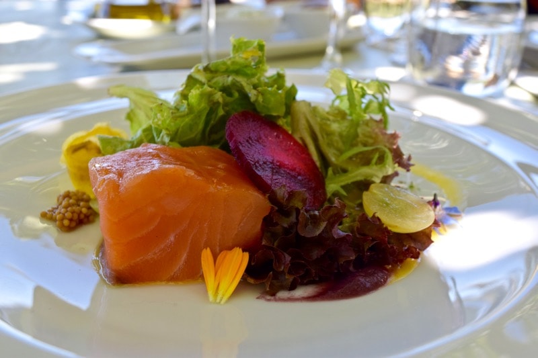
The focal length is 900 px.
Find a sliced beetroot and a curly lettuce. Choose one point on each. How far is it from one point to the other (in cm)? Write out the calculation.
Sliced beetroot: at (274, 158), depth ≈ 40.3 cm
Curly lettuce: at (205, 101), depth ≈ 42.2 cm
Gap in the image plane ≈ 4.2 cm
Depth gap = 42.2 - 40.3 = 1.9 cm
Total distance = √(gap in the image plane² + depth gap²) = √(4.2² + 1.9²) = 4.6 cm
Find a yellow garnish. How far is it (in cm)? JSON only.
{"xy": [84, 154], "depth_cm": 43.3}
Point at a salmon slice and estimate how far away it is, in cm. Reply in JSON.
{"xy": [172, 211], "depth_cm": 37.1}
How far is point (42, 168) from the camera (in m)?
0.450
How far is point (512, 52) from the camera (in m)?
0.560
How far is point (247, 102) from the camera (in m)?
0.433
